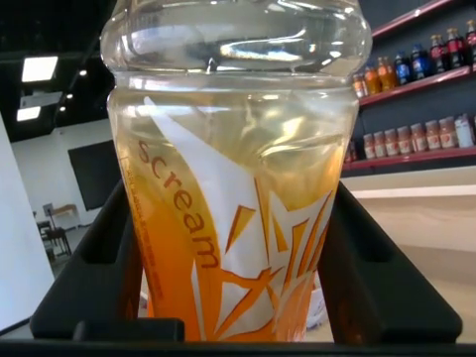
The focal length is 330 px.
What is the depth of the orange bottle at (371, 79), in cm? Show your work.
True size ≈ 18.7 cm
Edges: (368, 67), (376, 93)
Apparent size = √((376 − 368)² + (93 − 67)²) = 27 px
Distance = focal length × true size ÷ apparent size = 330 × 18.7 ÷ 27 = 228.6 cm
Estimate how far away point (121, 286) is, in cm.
7.4
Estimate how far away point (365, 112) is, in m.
2.32
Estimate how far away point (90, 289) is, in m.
0.07
